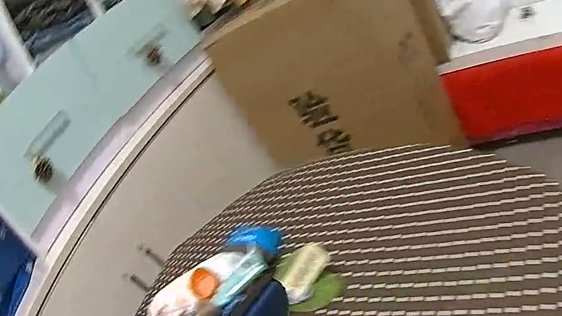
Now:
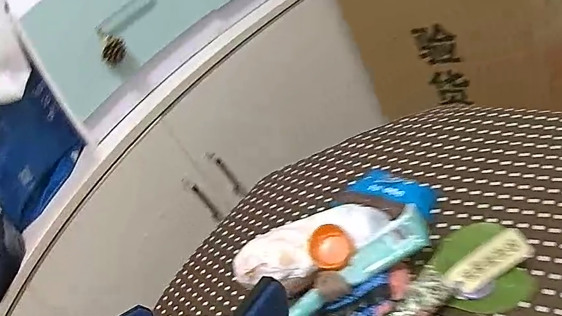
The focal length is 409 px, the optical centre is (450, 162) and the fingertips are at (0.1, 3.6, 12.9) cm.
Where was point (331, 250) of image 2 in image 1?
[204, 286]
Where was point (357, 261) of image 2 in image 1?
[221, 289]
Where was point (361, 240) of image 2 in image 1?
[224, 275]
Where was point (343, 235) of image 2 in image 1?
[211, 274]
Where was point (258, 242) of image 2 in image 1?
[162, 292]
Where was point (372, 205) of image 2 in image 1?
[236, 251]
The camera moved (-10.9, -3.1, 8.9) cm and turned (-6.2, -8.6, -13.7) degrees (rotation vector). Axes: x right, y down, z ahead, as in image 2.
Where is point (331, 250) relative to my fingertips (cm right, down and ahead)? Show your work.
Match in image 1: (204, 286)
Lens distortion: too large to triangulate
Depth by eye ≈ 25.5 cm
Right of the camera ≈ -7.8 cm
Down from the camera ≈ 5.8 cm
From the fingertips = (right, down, depth) − fingertips = (-7.8, 5.8, 25.5) − (0.1, 3.6, 12.9) = (-7.9, 2.2, 12.6) cm
Between the fingers? no
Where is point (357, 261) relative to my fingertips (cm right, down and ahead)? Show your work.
Match in image 1: (221, 289)
Lens distortion: too large to triangulate
Depth by eye ≈ 25.1 cm
Right of the camera ≈ -6.0 cm
Down from the camera ≈ 6.3 cm
From the fingertips = (right, down, depth) − fingertips = (-6.0, 6.3, 25.1) − (0.1, 3.6, 12.9) = (-6.1, 2.7, 12.2) cm
Between the fingers? no
